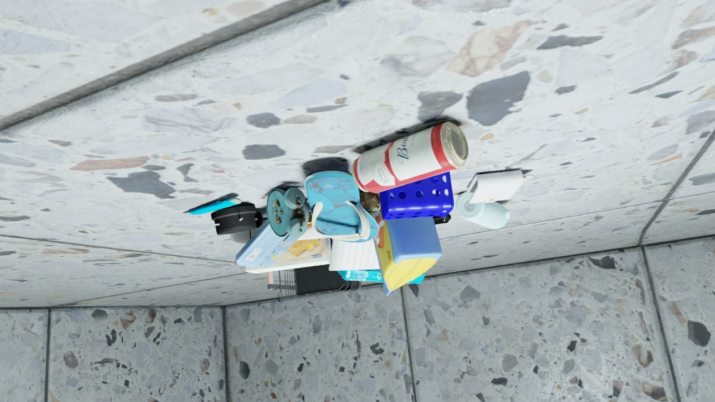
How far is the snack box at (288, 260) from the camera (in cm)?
125.9
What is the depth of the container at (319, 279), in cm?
141.1
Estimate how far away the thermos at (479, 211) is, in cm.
118.1
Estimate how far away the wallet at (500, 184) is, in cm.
102.6
